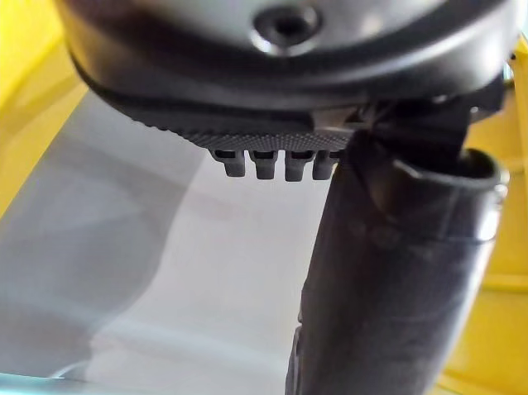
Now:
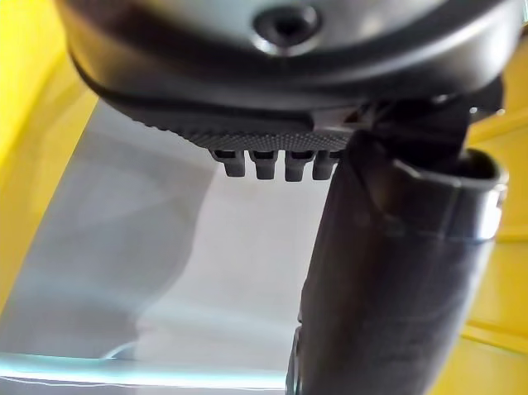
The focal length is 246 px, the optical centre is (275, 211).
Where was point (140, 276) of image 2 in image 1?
[101, 291]
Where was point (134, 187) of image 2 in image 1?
[105, 196]
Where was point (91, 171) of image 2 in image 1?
[60, 176]
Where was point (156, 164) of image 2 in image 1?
[131, 174]
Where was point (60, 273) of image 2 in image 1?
[15, 282]
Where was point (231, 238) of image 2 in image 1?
[203, 256]
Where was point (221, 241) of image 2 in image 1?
[192, 259]
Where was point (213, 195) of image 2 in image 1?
[188, 210]
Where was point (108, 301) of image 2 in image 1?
[63, 315]
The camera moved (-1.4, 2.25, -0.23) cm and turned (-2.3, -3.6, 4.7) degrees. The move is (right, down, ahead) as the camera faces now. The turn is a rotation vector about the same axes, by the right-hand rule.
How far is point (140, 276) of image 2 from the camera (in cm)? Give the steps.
In image 1: (101, 291)
Lens distortion: small
Without the rotation = (101, 291) rotated by (2.3, 3.6, -4.7) degrees = (131, 290)
Disparity in y = 290 − 276 = 14 px
Pixels from centre = 290 − 211 = 79 px
Depth = (focal length × move down − pixels from centre × move ahead) ÷ disparity = (246 × 2.25 − 79 × (-0.23)) ÷ 14 = (553.5 − (-18.17)) ÷ 14 = 571.67 ÷ 14 = 40.8 cm
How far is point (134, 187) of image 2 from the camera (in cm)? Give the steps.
In image 1: (105, 196)
Lens distortion: small
Without the rotation = (105, 196) rotated by (2.3, 3.6, -4.7) degrees = (126, 200)
Disparity in y = 200 − 187 = 13 px
Pixels from centre = 200 − 211 = -11 px
Depth = (focal length × move down − pixels from centre × move ahead) ÷ disparity = (246 × 2.25 − (-11) × (-0.23)) ÷ 13 = (553.5 − 2.53) ÷ 13 = 550.97 ÷ 13 = 42.4 cm
